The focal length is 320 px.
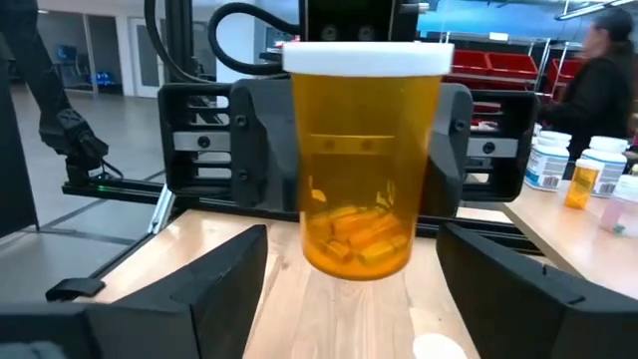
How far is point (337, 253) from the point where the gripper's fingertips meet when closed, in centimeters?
1.3

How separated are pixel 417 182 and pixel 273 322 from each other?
34.8 cm

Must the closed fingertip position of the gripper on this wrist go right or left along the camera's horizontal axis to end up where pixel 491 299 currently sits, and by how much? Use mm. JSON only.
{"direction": "right", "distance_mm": 31}

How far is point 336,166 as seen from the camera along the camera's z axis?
0.291 feet

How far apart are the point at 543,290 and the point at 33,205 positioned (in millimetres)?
2812

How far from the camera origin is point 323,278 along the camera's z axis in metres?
0.48

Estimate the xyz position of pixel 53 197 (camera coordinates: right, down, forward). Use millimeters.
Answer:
(-2185, 135, 2612)

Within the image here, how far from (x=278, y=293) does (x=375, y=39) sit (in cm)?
36.0

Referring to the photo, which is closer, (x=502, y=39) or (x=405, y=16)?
(x=405, y=16)

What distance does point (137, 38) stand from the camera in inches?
184.69

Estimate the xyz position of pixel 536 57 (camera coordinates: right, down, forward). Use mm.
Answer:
(2563, -1466, 3769)

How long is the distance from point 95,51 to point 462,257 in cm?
599.2

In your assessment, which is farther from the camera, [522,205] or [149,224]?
[149,224]

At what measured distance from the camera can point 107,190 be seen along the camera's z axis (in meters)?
0.69

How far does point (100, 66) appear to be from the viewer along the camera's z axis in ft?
15.53

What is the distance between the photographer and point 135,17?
460.7 centimetres

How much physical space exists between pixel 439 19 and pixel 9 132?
14.578ft

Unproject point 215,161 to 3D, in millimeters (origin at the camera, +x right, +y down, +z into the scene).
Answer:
(-55, -11, 171)

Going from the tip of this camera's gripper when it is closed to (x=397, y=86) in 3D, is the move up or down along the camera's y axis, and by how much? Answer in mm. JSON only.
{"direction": "up", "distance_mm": 41}

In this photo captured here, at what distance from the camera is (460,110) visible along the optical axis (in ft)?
0.46

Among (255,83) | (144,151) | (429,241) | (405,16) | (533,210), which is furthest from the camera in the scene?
(144,151)

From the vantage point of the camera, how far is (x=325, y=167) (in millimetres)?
90

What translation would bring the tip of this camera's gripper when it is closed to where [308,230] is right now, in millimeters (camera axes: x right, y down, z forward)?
(-14, -3, -7)

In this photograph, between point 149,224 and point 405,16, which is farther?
point 149,224

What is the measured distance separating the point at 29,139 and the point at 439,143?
4.68m

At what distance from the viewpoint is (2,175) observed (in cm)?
188.1

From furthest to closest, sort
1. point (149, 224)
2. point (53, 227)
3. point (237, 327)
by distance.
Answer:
point (53, 227), point (149, 224), point (237, 327)
